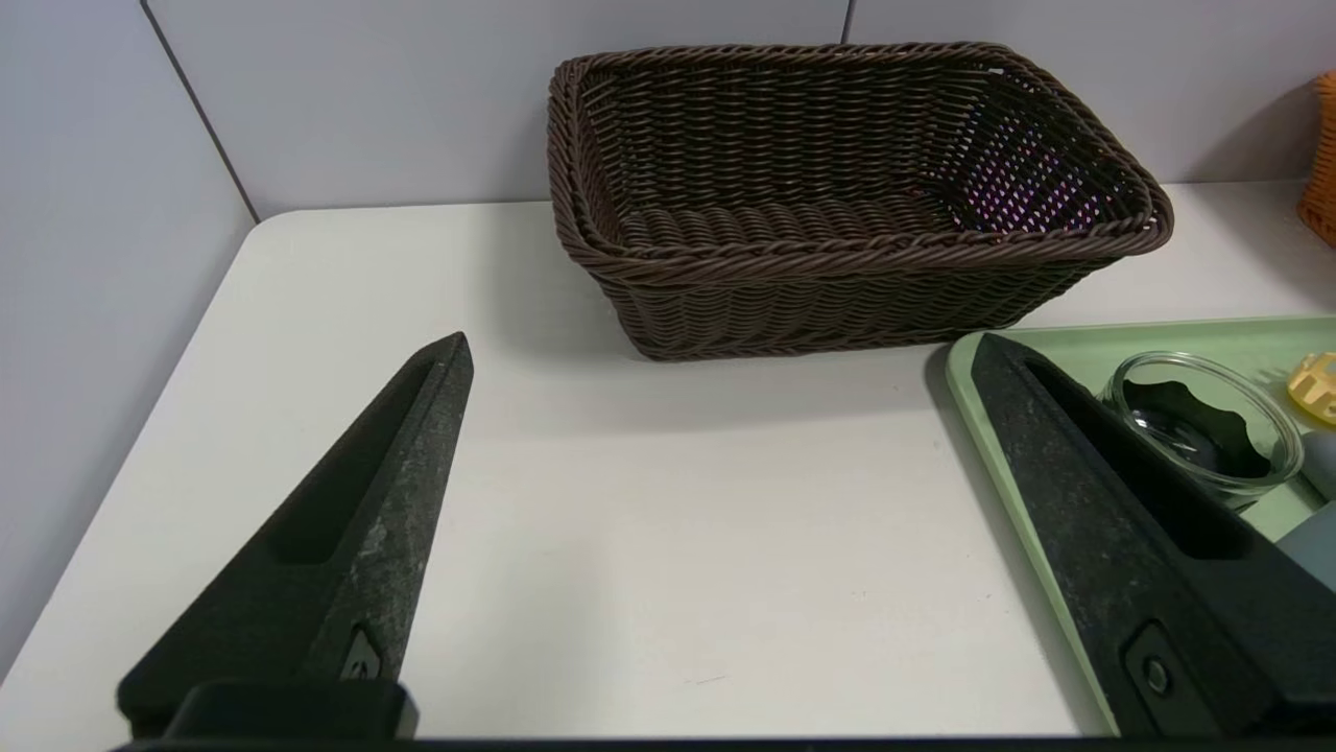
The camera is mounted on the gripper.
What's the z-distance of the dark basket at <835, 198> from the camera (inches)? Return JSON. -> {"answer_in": 18.6}
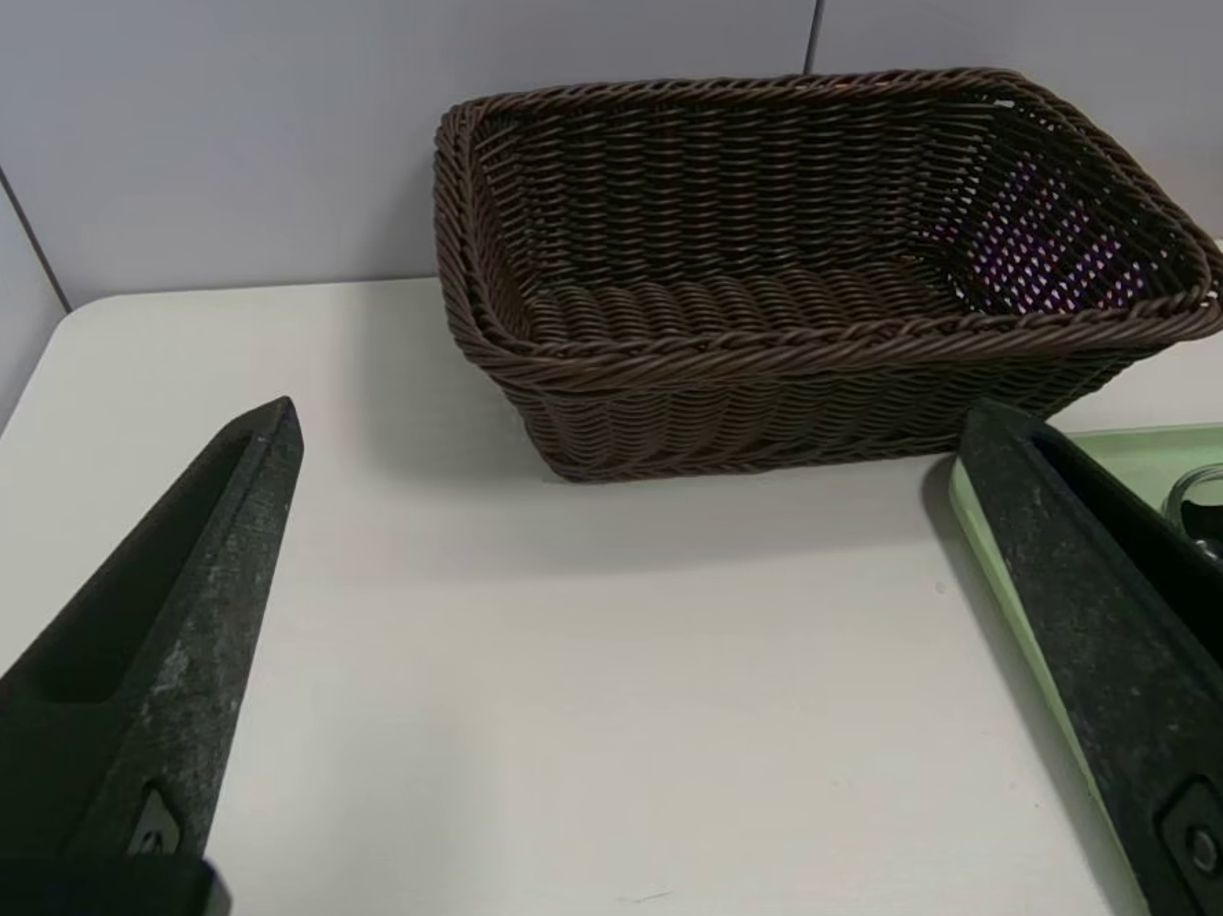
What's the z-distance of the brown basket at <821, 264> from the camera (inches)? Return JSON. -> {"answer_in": 19.1}
